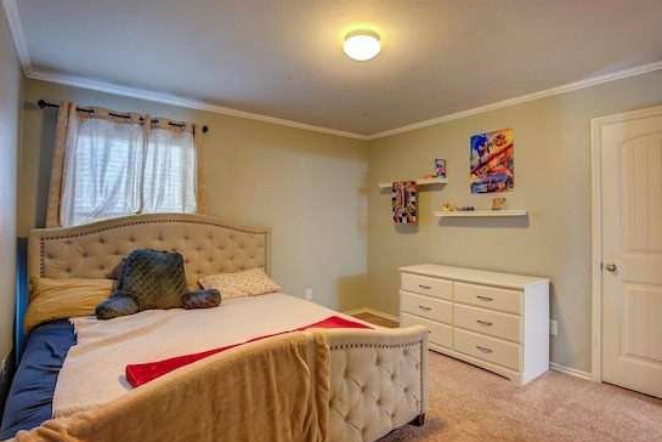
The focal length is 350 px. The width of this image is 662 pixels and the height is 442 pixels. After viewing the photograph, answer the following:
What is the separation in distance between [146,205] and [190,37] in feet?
5.24

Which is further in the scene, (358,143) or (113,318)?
(358,143)

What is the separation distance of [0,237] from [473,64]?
10.0 feet

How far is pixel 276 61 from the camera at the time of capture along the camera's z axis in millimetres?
2485

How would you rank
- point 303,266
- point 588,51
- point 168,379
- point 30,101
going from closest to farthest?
point 168,379 → point 588,51 → point 30,101 → point 303,266

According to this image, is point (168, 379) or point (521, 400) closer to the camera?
point (168, 379)

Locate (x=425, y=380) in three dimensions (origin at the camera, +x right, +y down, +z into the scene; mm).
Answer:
(560, 935, 2071)

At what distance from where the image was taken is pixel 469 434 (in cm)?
203

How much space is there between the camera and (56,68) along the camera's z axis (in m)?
2.74

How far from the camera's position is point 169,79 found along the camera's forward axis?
2.89 metres

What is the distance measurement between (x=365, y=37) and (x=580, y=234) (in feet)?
7.44

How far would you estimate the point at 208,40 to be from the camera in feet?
7.31

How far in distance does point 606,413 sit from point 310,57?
9.98 ft

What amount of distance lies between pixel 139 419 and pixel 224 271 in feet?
7.93

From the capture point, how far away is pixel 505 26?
193 centimetres

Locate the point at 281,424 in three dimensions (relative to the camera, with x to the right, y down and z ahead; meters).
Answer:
(-0.19, 0.79, 1.41)

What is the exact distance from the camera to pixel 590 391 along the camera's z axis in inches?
98.2

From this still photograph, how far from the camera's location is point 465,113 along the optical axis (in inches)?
138

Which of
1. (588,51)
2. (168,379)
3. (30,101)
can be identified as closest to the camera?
(168,379)

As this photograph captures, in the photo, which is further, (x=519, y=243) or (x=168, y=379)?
(x=519, y=243)

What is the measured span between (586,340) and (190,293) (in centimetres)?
312

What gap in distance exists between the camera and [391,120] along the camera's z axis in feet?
12.9

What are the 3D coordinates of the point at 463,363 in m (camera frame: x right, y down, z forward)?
(1.14, 1.22, 3.00)
